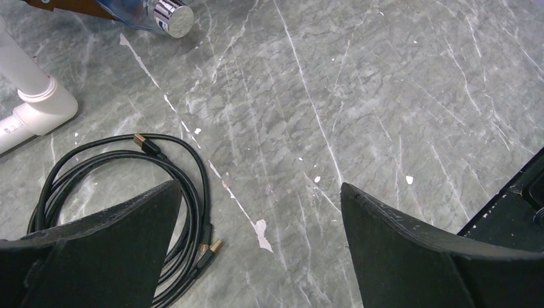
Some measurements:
State the distance between the gripper fingertips and the blue bottle. Give it in inches. Tell me briefly.
Answer: The blue bottle lies roughly 8.8 inches from the fingertips.
